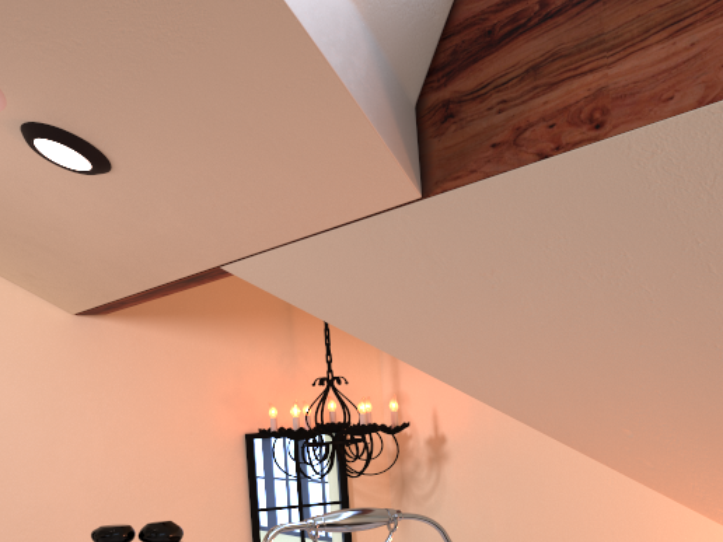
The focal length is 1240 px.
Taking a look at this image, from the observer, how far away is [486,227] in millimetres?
2405

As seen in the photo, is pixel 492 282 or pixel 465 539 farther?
pixel 465 539

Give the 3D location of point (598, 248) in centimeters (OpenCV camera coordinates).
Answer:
(41, -4, 221)

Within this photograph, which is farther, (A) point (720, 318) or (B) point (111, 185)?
(B) point (111, 185)

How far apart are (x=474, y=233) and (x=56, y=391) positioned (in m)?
2.68

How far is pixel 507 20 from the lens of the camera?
2.26 m

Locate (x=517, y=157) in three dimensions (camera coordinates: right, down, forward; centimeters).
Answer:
(27, -20, 223)

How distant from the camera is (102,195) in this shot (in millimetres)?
3266

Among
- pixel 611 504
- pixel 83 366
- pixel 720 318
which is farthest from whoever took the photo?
pixel 83 366

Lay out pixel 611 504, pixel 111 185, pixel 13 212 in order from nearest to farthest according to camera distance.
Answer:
1. pixel 111 185
2. pixel 13 212
3. pixel 611 504

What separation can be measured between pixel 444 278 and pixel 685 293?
0.63 metres

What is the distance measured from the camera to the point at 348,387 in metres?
5.28

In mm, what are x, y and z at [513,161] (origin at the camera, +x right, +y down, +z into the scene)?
(266, -190, 2238)

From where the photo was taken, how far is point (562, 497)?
169 inches

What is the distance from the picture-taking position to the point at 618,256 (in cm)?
219

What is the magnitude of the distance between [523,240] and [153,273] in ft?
5.55

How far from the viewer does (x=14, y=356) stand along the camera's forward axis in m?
4.62

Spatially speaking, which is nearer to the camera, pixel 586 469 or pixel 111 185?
pixel 111 185

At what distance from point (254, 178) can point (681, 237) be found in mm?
1038

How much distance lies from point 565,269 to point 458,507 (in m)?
2.69

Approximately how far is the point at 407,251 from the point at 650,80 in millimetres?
844

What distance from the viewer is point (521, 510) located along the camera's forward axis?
4485 millimetres

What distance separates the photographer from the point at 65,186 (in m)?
3.32
